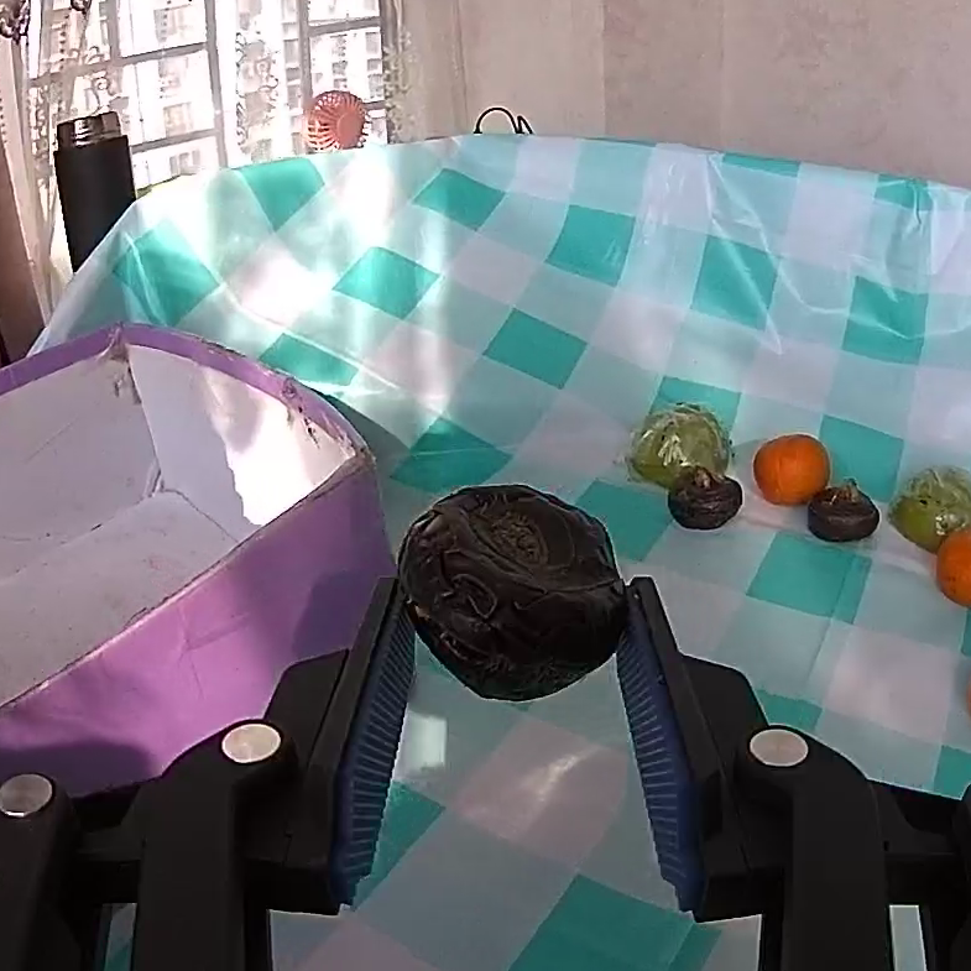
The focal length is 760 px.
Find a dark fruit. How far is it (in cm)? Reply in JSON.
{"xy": [511, 585], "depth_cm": 10.9}
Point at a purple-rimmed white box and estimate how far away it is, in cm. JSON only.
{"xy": [92, 557], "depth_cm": 39.6}
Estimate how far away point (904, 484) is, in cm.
42.0
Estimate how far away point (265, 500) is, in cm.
37.0
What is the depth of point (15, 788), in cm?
6.3
